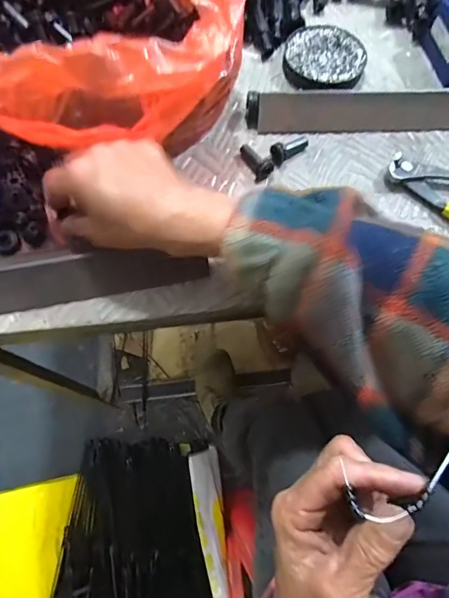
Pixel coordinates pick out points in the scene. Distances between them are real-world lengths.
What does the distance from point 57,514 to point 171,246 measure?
0.960m

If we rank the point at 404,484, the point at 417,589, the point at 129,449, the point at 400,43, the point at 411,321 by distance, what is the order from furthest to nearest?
the point at 129,449
the point at 400,43
the point at 417,589
the point at 411,321
the point at 404,484

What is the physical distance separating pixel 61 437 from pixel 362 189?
97.9 cm

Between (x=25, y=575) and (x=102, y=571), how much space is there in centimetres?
18.1

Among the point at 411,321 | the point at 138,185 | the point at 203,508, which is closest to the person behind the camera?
the point at 411,321

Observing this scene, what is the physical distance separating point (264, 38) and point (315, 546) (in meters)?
0.467

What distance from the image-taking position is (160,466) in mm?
972

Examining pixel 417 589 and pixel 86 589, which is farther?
pixel 86 589

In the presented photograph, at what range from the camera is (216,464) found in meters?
0.923

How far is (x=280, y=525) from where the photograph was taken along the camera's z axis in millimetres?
215

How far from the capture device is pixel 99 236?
282 mm

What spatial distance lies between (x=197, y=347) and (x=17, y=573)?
655 millimetres

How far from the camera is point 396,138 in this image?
394mm

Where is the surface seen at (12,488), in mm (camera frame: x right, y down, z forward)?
(-537, 479, 988)

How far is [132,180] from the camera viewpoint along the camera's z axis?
257 millimetres

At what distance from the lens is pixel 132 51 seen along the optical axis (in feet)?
0.829

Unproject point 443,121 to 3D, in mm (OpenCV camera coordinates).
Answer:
(226, -184, 403)

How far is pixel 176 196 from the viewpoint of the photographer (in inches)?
10.27

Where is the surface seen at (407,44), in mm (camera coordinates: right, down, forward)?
(209, -292, 447)

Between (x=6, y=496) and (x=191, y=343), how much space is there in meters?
0.570

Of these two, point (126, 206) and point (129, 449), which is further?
point (129, 449)

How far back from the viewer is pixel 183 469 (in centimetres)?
97.4

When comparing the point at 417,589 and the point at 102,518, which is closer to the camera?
the point at 417,589
